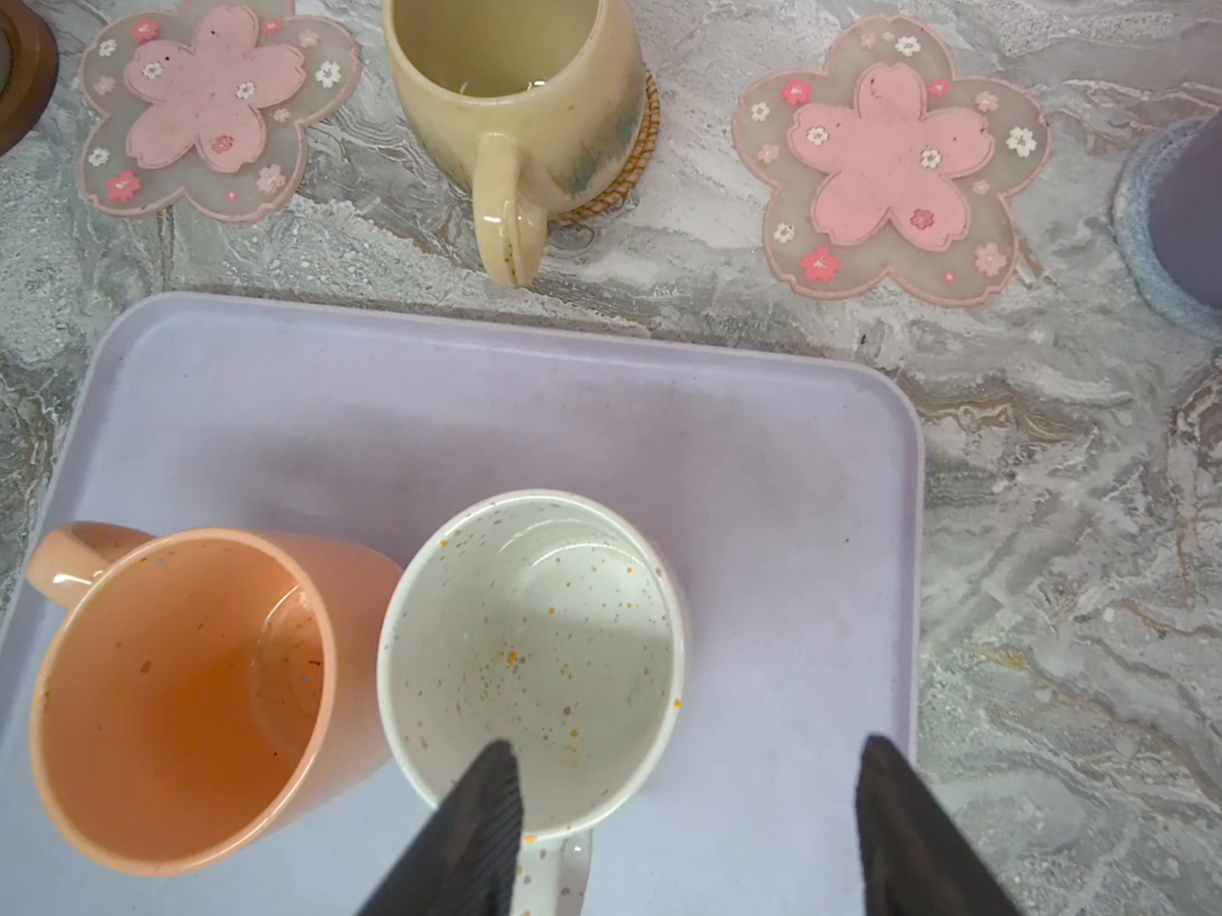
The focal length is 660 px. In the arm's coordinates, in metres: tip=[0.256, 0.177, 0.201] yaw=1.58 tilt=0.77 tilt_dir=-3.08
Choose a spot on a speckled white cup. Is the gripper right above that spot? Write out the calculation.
Speckled white cup: at (531, 645)
Spot straight below the gripper: (703, 683)
Error right in the image: about -0.072 m
Error up in the image: about 0.013 m
Image right, in the arm's axes = (cos(yaw), sin(yaw)) = (cos(1.58), sin(1.58)) = (-0.009, 1.000)
Image up, in the arm's axes = (-sin(yaw), cos(yaw)) = (-1.000, -0.009)
Move = error right * image right + error up * image up = -0.072 * (-0.009, 1.000) + 0.013 * (-1.000, -0.009) = (-0.012, -0.072) m
Goal = tip + move = (0.256, 0.177) + (-0.012, -0.072) = (0.244, 0.105) m
Distance to move = sqrt((-0.012)^2 + (-0.072)^2) = 0.073 m
Lined up (within 0.02 m)? 0.073 >= 0.02, so no
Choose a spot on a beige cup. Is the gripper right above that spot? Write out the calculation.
Beige cup: at (517, 65)
Spot straight below the gripper: (703, 683)
Error right in the image: about -0.085 m
Error up in the image: about 0.247 m
Image right, in the arm's axes = (cos(yaw), sin(yaw)) = (cos(1.58), sin(1.58)) = (-0.009, 1.000)
Image up, in the arm's axes = (-sin(yaw), cos(yaw)) = (-1.000, -0.009)
Move = error right * image right + error up * image up = -0.085 * (-0.009, 1.000) + 0.247 * (-1.000, -0.009) = (-0.246, -0.087) m
Goal = tip + move = (0.256, 0.177) + (-0.246, -0.087) = (0.010, 0.090) m
Distance to move = sqrt((-0.246)^2 + (-0.087)^2) = 0.261 m
Lined up (within 0.02 m)? 0.261 >= 0.02, so no
